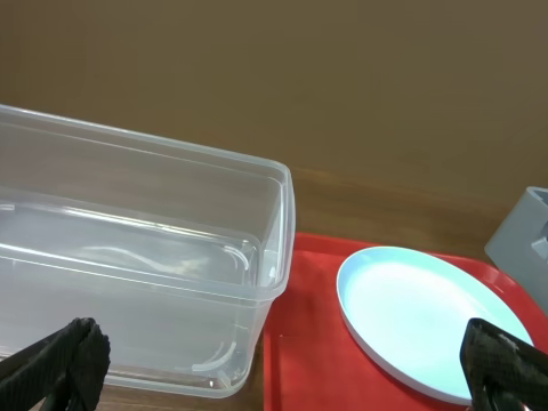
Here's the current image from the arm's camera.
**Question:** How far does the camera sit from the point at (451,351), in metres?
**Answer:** 0.327 m

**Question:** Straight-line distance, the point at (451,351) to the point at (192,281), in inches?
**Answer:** 10.0 in

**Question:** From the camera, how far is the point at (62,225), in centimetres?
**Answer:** 37.6 cm

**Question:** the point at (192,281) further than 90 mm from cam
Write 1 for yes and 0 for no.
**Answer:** 1

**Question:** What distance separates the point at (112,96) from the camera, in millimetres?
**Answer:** 559 mm

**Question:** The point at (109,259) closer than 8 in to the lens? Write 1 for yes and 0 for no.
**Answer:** 0

